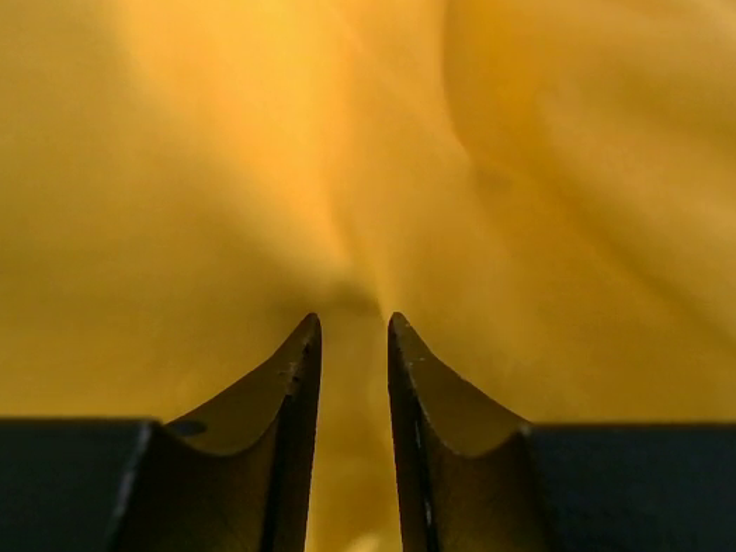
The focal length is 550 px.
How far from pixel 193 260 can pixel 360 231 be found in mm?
46

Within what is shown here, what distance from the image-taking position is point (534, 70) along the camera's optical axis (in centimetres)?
16.6

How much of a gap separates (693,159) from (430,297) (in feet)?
0.33

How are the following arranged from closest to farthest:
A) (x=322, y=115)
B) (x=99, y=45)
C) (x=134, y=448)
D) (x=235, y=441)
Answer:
(x=134, y=448), (x=235, y=441), (x=99, y=45), (x=322, y=115)

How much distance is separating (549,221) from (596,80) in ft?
0.15

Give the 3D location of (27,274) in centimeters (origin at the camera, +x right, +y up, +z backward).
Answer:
(-6.7, 0.0, -10.6)

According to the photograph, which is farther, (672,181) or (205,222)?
(672,181)

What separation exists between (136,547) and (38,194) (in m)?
0.09

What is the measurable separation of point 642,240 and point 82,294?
15.9 cm

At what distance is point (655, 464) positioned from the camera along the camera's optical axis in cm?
3.3

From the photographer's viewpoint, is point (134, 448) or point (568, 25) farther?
point (568, 25)

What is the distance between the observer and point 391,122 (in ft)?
0.50

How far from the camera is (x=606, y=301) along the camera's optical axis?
0.572 ft

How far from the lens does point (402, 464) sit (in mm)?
113

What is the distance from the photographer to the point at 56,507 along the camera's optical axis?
0.03 meters

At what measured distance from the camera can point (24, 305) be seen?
106mm

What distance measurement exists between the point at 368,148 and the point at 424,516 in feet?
0.33

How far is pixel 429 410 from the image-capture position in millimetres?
85

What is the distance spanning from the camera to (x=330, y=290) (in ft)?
0.47

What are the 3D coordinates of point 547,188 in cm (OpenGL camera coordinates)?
(5.5, 2.7, -16.9)

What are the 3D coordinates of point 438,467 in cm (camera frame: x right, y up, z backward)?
(0.8, -2.2, -6.5)

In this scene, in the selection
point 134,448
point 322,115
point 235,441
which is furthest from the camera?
point 322,115

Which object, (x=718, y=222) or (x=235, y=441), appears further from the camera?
(x=718, y=222)
